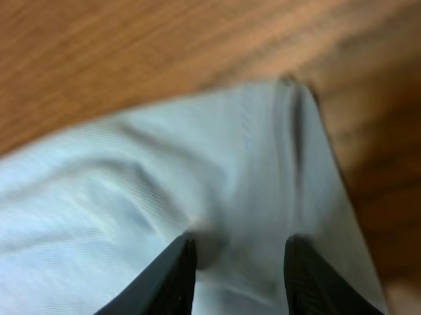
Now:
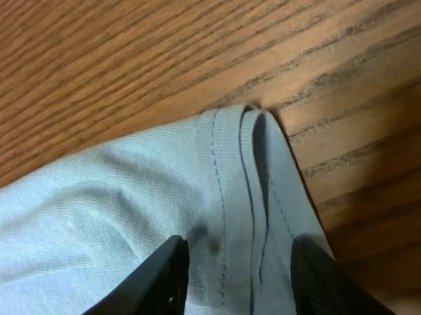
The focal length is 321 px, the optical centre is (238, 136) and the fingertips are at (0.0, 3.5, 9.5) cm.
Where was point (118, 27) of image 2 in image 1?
out of view
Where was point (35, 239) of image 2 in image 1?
[43, 210]
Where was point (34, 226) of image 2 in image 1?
[41, 197]
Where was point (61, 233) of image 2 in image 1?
[72, 205]
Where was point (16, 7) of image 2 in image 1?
out of view
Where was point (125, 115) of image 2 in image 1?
[134, 78]
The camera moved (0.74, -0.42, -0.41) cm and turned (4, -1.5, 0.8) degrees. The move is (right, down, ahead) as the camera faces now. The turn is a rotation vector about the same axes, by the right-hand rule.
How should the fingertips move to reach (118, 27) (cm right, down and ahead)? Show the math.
Match in image 1: out of view, so can't triangulate
Estimated depth: about 11.4 cm
Right of the camera = (x - centre x) * depth / focal length = (118 - 238) * 11.4 / 321 = -4.3 cm
Down from the camera = (y - centre y) * depth / focal length = (27 - 136) * 11.4 / 321 = -3.9 cm
From the fingertips = (right, down, depth) - fingertips = (-4.3, -3.9, 11.4) - (0.0, 3.5, 9.5) = (-4.3, -7.4, 1.9) cm
Between the fingers? no
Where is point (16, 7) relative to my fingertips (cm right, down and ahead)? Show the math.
Match in image 1: out of view, so can't triangulate
Estimated depth: about 12.9 cm
Right of the camera: about -9.1 cm
Down from the camera: about -5.3 cm
From the fingertips = (right, down, depth) - fingertips = (-9.1, -5.3, 12.9) - (0.0, 3.5, 9.5) = (-9.1, -8.8, 3.4) cm
Between the fingers? no
